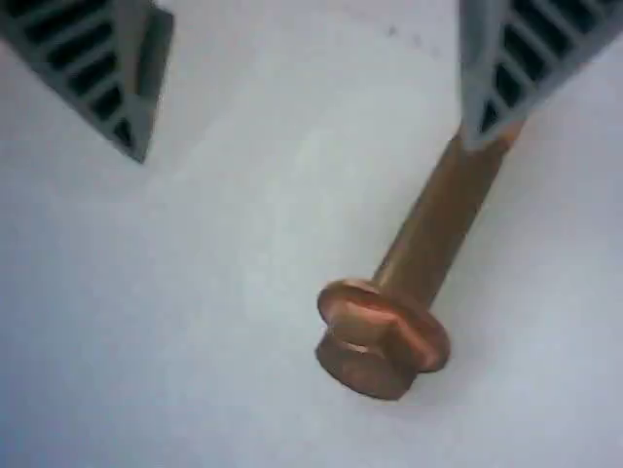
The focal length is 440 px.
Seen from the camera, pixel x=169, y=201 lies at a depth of seventeen centimetres.
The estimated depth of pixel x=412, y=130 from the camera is seventeen centimetres.
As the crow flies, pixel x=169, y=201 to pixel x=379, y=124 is eight centimetres.
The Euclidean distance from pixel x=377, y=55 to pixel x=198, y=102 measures six centimetres.
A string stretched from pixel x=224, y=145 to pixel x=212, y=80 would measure two centimetres.
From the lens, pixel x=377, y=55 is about fifteen centimetres away.
